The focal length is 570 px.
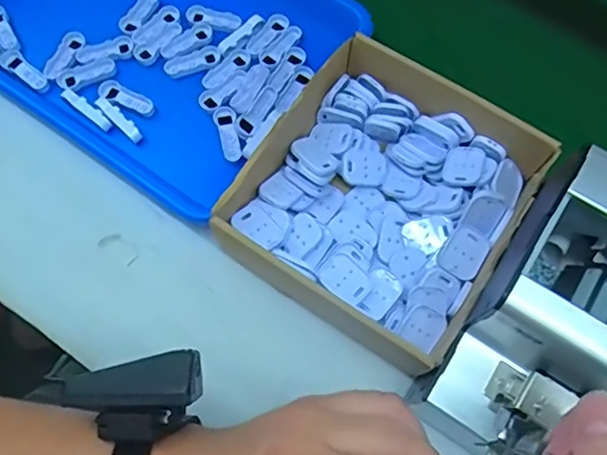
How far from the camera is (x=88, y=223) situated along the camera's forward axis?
18.27 inches

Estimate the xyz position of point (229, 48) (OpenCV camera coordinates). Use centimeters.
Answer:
(-6.7, -16.2, 51.2)

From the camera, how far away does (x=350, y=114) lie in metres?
0.472

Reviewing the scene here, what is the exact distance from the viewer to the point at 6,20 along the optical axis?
530mm

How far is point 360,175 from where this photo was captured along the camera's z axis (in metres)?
0.471

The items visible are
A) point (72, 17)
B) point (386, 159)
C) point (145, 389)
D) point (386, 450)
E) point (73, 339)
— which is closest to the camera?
point (386, 450)

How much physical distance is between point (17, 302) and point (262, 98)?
25.9 centimetres

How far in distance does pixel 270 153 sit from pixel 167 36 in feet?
0.582

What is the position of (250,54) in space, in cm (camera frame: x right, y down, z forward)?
(-4.8, -15.8, 51.6)

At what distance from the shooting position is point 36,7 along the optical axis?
1.842ft

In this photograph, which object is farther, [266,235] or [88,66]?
[88,66]

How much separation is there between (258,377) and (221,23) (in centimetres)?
32.3

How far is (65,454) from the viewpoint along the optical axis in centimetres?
32.3

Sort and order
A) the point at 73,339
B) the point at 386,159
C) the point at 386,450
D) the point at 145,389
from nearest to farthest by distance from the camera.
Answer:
1. the point at 386,450
2. the point at 145,389
3. the point at 73,339
4. the point at 386,159

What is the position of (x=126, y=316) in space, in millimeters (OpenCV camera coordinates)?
(-137, 70, 440)

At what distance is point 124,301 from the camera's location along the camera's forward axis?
1.453ft

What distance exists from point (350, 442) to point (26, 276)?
30.9 cm

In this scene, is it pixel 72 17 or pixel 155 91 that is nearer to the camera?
pixel 155 91

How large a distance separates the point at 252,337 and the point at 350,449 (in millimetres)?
197

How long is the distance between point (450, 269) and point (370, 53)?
0.187 m

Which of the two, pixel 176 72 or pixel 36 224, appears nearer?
pixel 36 224

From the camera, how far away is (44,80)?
504 millimetres

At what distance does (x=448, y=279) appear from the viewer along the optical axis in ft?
1.382
